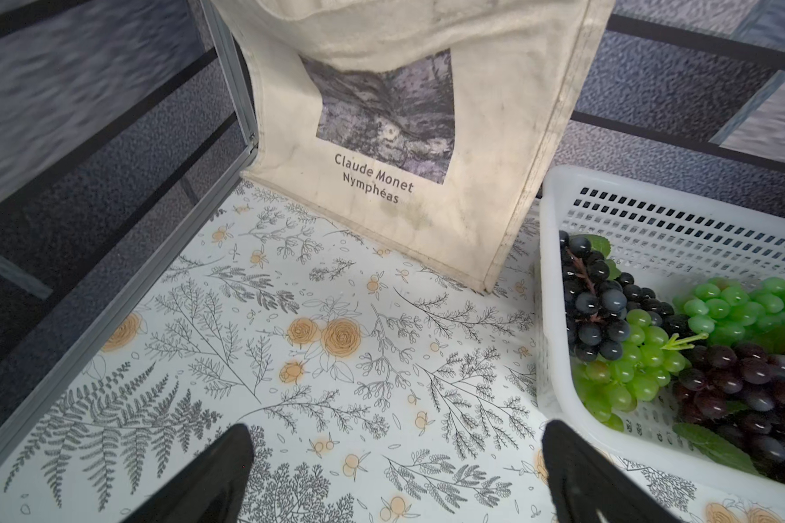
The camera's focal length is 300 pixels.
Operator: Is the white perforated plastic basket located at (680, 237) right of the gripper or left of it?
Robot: Right
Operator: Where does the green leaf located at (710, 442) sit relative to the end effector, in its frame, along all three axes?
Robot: 26.5 centimeters to the right, then 14.9 centimeters down, then 9.7 centimeters forward
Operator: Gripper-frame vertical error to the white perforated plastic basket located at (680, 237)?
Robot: 3.8 centimeters down
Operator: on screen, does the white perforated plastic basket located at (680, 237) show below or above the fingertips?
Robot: Above
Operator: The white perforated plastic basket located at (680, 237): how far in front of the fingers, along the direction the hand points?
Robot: ~25.0 centimeters
